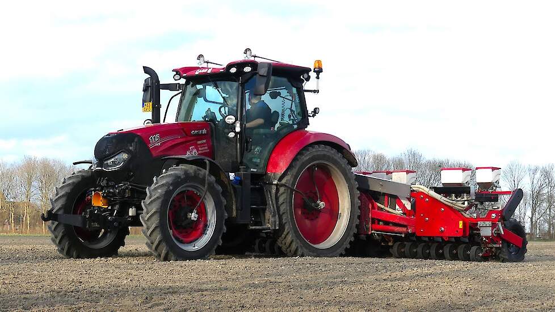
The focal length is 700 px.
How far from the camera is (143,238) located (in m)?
26.0

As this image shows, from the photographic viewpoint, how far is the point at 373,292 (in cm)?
686

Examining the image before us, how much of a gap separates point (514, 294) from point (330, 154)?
4.44 m

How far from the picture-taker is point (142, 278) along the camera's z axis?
716cm

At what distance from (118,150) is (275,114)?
2.62m

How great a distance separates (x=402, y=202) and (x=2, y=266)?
6.48 metres

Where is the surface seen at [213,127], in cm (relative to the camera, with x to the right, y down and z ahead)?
(-96, -42, 1045)

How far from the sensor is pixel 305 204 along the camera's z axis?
10938mm

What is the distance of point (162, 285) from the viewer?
22.1 feet

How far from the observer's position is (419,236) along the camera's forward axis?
1193 cm

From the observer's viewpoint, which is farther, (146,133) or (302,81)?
(302,81)

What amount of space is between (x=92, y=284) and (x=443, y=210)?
6477mm

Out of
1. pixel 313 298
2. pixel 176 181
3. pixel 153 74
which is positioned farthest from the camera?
pixel 153 74

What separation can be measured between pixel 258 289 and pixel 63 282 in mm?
1960

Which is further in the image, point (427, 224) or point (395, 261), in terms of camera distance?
point (427, 224)

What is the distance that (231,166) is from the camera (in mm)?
10398

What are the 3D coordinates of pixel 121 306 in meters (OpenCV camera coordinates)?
(-1.28, 1.23, 5.72)

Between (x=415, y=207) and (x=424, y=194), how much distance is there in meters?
0.26

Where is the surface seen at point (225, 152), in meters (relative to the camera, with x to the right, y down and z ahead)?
(-0.78, -0.05, 10.40)

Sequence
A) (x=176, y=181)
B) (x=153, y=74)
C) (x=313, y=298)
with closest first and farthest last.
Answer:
(x=313, y=298) → (x=176, y=181) → (x=153, y=74)

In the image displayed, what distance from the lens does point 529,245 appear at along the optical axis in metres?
24.0

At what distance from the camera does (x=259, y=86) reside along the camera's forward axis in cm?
992

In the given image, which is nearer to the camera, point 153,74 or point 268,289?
point 268,289
